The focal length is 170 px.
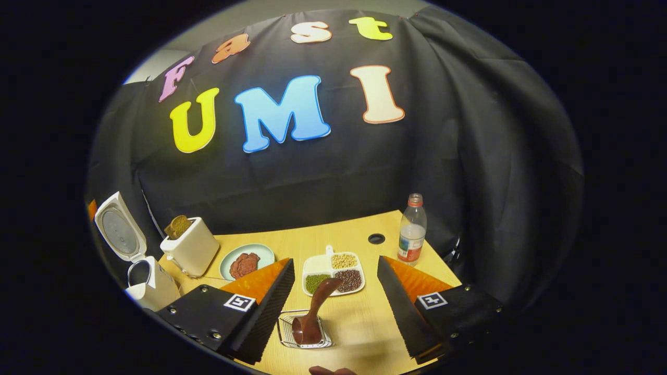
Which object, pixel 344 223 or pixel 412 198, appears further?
pixel 344 223

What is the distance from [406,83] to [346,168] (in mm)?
469

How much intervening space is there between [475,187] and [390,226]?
372mm

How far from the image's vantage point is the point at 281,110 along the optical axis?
0.510 metres

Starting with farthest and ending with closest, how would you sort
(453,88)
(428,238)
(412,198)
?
(428,238)
(453,88)
(412,198)

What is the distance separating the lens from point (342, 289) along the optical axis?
1.061 feet

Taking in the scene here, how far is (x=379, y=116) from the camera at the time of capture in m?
0.531

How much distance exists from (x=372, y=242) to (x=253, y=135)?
578mm

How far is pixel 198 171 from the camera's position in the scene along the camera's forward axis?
543 mm

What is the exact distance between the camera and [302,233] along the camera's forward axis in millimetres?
578

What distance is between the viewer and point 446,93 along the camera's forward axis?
442 mm

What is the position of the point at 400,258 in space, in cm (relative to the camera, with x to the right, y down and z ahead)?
(16.1, 18.5, 35.0)

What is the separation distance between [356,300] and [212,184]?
0.697m

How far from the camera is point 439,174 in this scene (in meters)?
0.557

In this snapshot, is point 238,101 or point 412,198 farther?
point 238,101

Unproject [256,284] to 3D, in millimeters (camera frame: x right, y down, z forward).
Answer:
(-52, 72, 87)

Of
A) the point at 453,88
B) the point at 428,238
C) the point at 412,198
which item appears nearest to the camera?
the point at 412,198

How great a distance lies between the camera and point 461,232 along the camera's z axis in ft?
1.861

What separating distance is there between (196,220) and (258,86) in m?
0.600

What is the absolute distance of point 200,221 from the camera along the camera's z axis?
0.441 meters

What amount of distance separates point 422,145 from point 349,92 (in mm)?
354

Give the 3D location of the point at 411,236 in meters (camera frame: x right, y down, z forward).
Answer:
(0.162, 0.108, 0.309)
